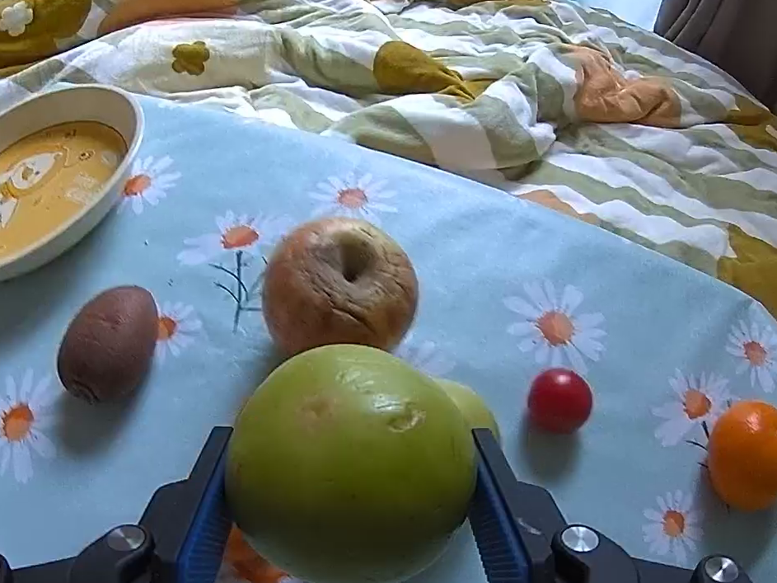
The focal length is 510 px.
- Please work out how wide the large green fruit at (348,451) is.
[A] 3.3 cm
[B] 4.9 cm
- B
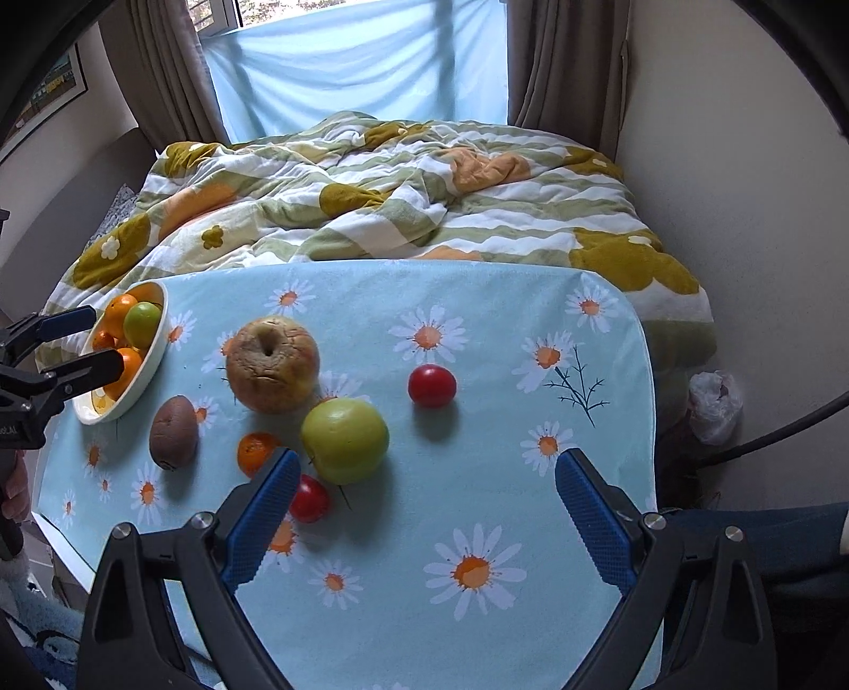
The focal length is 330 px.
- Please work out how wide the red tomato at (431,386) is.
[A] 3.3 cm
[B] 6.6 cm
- A
